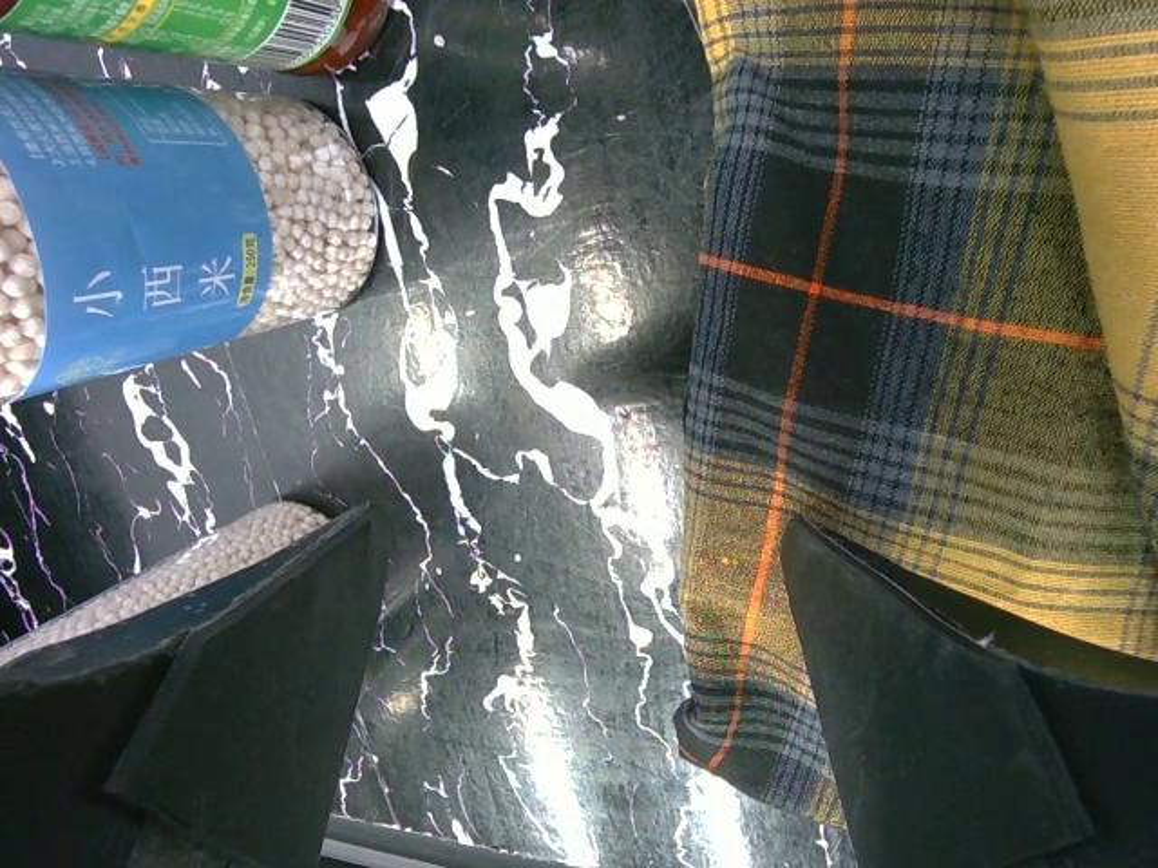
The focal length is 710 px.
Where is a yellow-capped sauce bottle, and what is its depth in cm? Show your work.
Position in the image: (266, 35)
Endpoints: (53, 36), (375, 36)
Apparent size = 375 - 53 = 322 px
Actual size ~ 6.8 cm
Depth = focal length * actual size / apparent size = 710 * 6.8 / 322 = 15.0 cm
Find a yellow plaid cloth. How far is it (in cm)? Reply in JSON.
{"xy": [927, 375], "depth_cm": 12.7}
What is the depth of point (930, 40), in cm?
11.2
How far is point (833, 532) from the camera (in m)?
0.133
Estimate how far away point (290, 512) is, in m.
0.238
